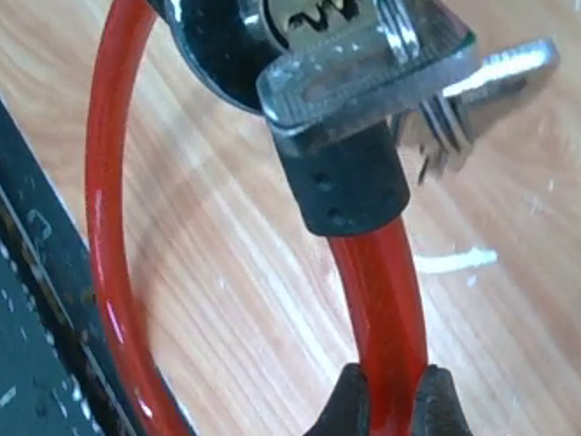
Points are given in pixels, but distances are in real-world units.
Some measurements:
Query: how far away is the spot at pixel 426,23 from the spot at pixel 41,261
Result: It's about 288 millimeters.
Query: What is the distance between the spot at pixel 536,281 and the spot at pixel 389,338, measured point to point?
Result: Estimated: 129 millimeters.
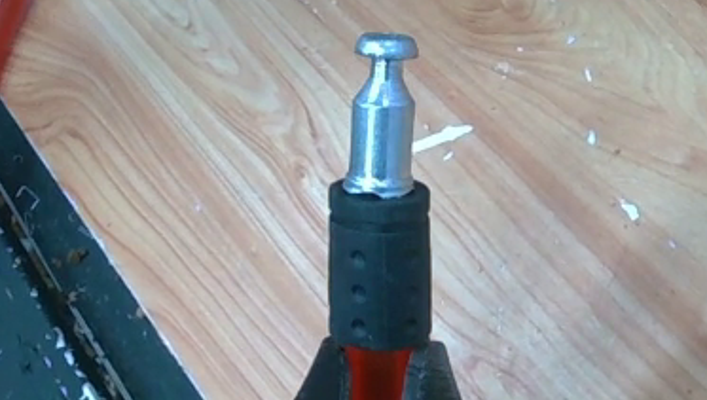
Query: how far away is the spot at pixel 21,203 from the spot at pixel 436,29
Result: It's about 183 millimeters.
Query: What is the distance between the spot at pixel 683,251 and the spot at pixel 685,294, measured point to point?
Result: Estimated: 12 millimeters.
